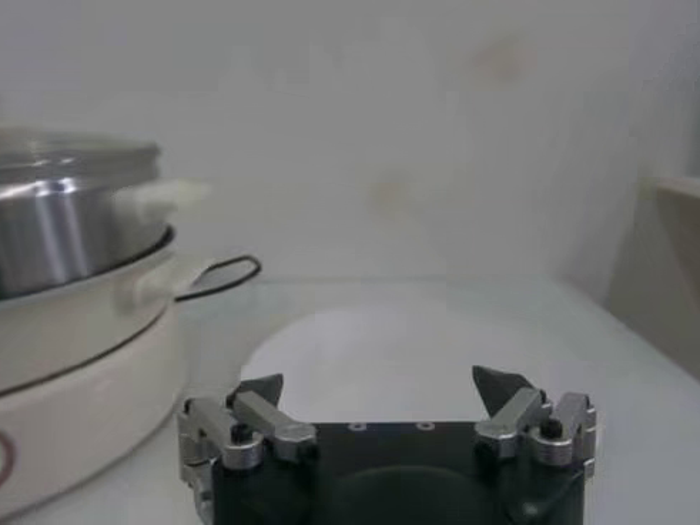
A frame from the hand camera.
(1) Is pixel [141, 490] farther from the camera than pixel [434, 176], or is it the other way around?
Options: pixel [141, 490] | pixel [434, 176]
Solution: pixel [434, 176]
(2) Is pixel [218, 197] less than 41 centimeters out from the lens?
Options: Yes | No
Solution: No
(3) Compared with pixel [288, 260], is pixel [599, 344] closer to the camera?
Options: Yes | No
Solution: Yes
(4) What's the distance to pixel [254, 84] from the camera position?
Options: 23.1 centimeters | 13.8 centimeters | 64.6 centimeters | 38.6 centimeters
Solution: 64.6 centimeters
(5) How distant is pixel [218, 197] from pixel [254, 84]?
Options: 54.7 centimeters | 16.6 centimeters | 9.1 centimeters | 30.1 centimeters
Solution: 16.6 centimeters
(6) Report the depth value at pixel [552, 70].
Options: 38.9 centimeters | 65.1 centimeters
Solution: 65.1 centimeters
